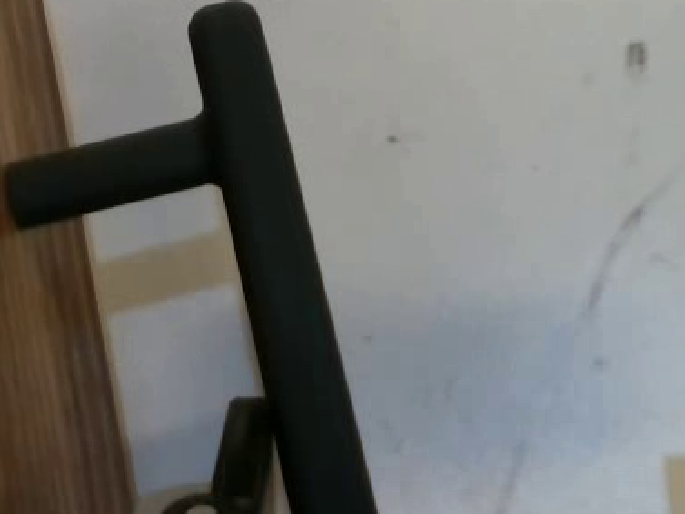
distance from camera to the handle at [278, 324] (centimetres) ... 17.9
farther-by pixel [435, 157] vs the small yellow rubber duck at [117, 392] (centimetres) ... not visible
